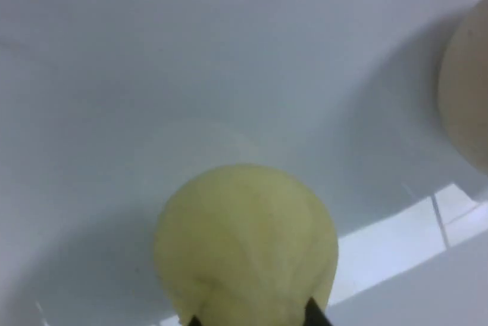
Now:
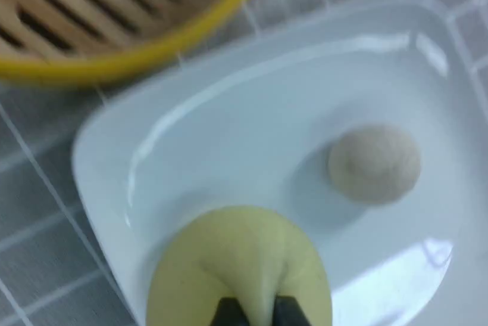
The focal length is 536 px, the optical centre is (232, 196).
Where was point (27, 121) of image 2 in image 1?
out of view
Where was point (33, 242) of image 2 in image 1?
out of view
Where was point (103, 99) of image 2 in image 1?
out of view
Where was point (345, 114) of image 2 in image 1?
out of view
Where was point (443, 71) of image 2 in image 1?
out of view
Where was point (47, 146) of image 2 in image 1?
out of view
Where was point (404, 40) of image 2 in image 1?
out of view
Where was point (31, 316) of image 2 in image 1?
out of view
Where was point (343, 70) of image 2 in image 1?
out of view
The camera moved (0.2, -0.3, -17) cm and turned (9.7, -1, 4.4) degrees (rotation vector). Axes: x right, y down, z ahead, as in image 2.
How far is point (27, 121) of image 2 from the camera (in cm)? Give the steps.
Match in image 1: out of view, so can't triangulate
Depth by eye ≈ 29.2 cm
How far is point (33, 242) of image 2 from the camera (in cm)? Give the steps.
Match in image 1: out of view, so can't triangulate
Depth by eye ≈ 29.6 cm
